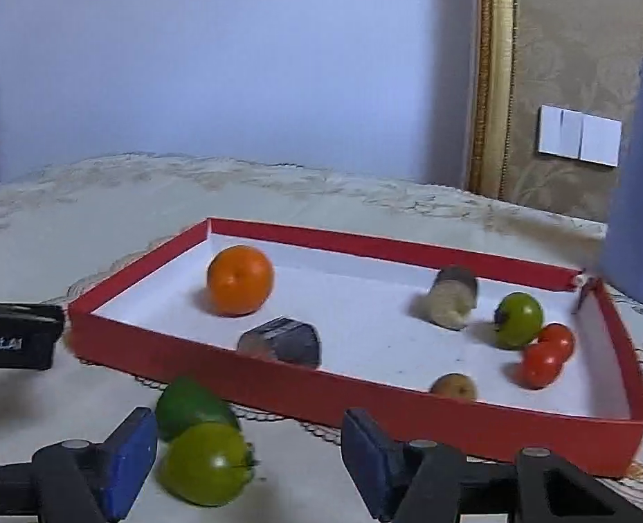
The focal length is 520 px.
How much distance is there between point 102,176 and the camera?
743mm

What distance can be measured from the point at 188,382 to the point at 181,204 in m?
0.409

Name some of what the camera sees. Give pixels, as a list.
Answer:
- red tray [366,401]

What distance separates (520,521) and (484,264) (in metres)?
0.343

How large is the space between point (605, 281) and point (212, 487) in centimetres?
44.3

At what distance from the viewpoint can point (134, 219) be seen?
54.1 centimetres

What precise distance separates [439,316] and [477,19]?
29.92 inches

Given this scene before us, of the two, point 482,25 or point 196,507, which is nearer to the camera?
point 196,507

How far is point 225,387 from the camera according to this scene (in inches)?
9.95

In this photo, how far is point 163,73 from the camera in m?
1.093

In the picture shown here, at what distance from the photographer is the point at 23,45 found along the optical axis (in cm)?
111.2

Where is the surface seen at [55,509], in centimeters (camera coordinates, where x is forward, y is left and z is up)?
(6.3, 3.8, -3.7)

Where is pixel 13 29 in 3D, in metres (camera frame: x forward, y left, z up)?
(1.098, 0.789, 0.639)

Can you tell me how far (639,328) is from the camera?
0.374 m

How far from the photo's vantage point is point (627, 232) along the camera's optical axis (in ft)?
1.441

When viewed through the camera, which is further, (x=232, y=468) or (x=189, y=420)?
(x=189, y=420)

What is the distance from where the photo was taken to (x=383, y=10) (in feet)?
3.224

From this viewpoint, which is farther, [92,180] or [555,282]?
[92,180]
